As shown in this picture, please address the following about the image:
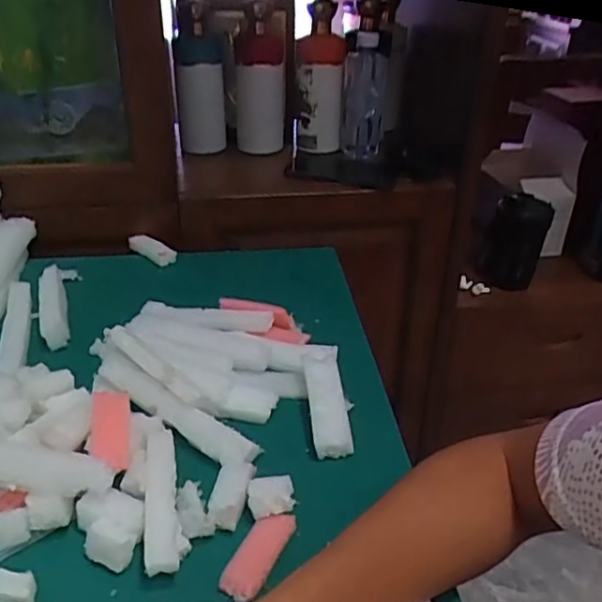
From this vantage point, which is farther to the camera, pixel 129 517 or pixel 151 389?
pixel 151 389

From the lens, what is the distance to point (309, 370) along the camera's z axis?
1.846 ft

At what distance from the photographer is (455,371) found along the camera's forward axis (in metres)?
1.06

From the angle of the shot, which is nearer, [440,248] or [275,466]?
[275,466]

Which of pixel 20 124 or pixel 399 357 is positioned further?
pixel 399 357

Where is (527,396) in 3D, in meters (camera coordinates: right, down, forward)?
(0.398, 0.167, 1.105)

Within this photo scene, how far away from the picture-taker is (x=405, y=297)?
1020 mm

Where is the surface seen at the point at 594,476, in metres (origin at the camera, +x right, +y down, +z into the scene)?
(0.160, 0.096, 0.343)

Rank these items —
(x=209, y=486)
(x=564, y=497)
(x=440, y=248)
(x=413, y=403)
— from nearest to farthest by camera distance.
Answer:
(x=564, y=497) → (x=209, y=486) → (x=440, y=248) → (x=413, y=403)

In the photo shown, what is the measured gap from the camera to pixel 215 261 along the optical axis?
0.81 meters

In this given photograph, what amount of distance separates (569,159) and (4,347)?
88.6 cm

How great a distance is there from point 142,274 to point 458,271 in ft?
1.70

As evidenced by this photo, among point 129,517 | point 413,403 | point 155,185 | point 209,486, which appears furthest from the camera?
point 413,403

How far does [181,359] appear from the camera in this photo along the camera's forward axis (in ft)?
1.89

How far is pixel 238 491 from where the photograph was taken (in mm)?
451

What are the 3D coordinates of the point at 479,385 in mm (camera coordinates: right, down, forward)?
(308, 146, 1082)

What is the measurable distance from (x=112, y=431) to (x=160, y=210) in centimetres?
41.7

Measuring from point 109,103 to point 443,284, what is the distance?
578 millimetres

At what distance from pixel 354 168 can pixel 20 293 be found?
0.46 m

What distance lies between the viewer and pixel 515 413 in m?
1.13

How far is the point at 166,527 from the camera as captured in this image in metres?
0.42

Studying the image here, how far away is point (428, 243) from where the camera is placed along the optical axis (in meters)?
0.96

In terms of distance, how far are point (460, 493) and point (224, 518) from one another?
0.544 ft
